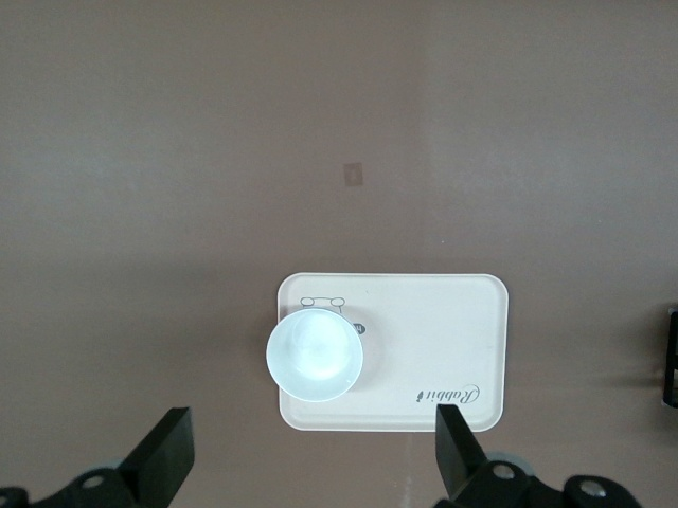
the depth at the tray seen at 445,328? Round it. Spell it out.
Fifty-six centimetres
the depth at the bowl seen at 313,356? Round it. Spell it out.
Fifty-five centimetres
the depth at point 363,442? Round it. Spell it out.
Fifty-eight centimetres
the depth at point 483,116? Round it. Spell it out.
Fifty-three centimetres
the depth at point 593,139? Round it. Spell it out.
Fifty-three centimetres
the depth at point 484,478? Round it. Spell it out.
Ten centimetres
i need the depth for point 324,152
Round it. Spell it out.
Fifty-four centimetres
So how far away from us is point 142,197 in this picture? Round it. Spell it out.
Fifty-five centimetres
